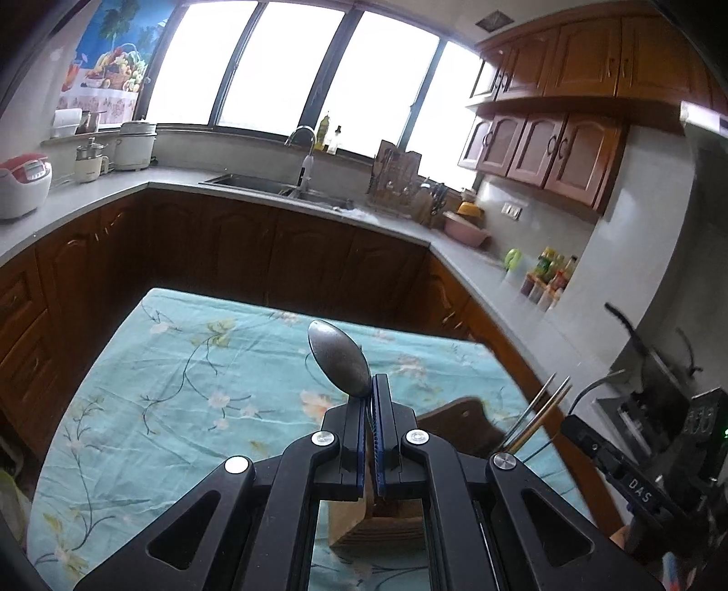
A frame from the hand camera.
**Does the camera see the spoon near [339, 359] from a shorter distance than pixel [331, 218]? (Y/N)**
Y

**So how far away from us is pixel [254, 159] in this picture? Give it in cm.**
153.8 centimetres from the camera.

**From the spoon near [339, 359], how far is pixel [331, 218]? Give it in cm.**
Approximately 123.3 centimetres.

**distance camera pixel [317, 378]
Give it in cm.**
It's roughly 39.6 centimetres from the lens.

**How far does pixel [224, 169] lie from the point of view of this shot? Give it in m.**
It's about 1.538 metres away.

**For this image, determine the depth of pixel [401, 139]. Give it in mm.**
The depth is 1599 millimetres.

